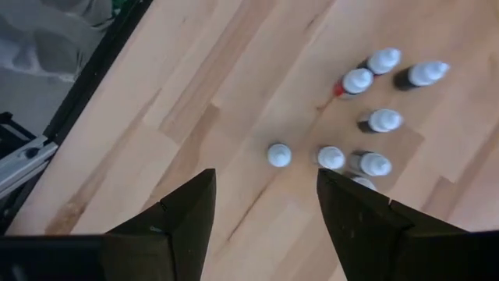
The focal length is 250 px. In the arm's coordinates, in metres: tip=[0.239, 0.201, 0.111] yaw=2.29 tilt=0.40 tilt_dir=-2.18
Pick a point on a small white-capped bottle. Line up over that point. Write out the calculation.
Small white-capped bottle: at (279, 151)
Where the gripper would land: (272, 167)
Error right in the picture ≈ 0.005 m
Error up in the picture ≈ 0.012 m
Picture right, in the arm's axes = (cos(yaw), sin(yaw)) = (cos(2.29), sin(2.29)) = (-0.659, 0.752)
Picture up, in the arm's axes = (-sin(yaw), cos(yaw)) = (-0.752, -0.659)
Move = error right × picture right + error up × picture up = 0.005 × (-0.659, 0.752) + 0.012 × (-0.752, -0.659) = (-0.012, -0.004) m
Goal = tip + move = (0.239, 0.201) + (-0.012, -0.004) = (0.227, 0.197) m
Length of the move = √((-0.012)² + (-0.004)²) = 0.013 m
Lined up already (within 0.02 m)? 0.013 < 0.02, so yes
